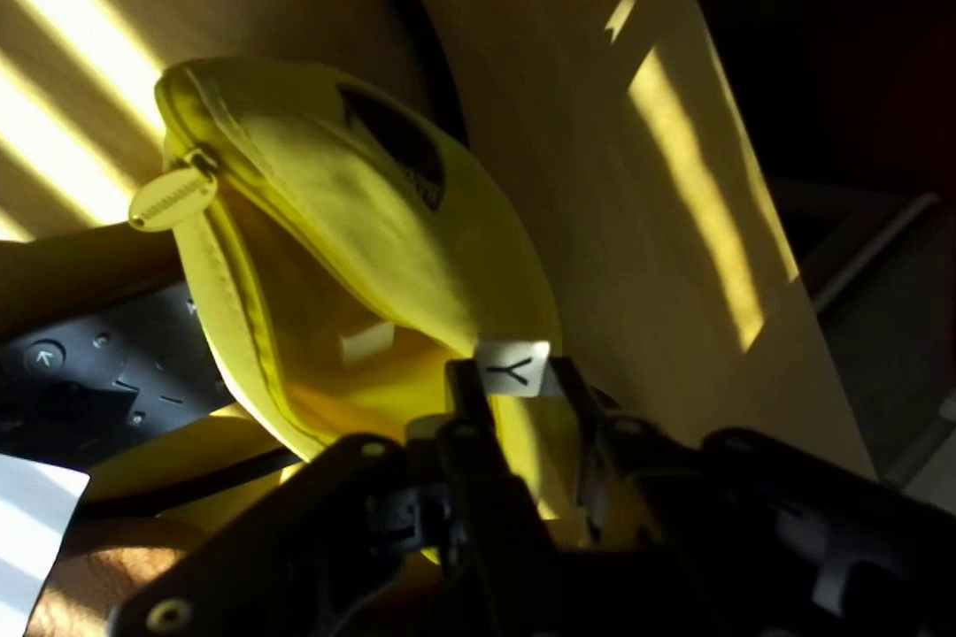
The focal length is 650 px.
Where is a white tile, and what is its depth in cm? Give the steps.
Location: (512, 368)
Opposite edges: (518, 340), (520, 396)
Apparent span = sqrt((520 - 518)**2 + (396 - 340)**2) = 56 px
Physical span ~ 1.5 cm
Distance = focal length * physical span / apparent span = 650 * 1.5 / 56 = 17.4 cm
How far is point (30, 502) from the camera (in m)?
0.164
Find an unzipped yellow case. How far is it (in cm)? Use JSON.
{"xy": [392, 240], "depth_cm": 16.1}
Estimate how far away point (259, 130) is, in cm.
14.7
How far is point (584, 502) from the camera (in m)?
0.138
